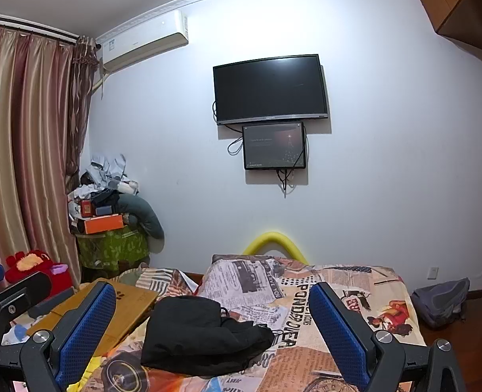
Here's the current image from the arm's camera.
Estimate the distance from the camera to pixel 344,242. Give it in m.

1.50

Where along the depth axis is pixel 419,240, counting from the camera? Give it in m.

1.35

Is pixel 255,19 more distant from the camera than 2.3 m? Answer yes or no.

No

How far does the camera sit from pixel 89,102? Give it in m.

1.90

What depth would a depth sensor at the camera report for pixel 210,339? Give it in m.

0.42

Depth to pixel 382,59, please. Give it in m.

1.28

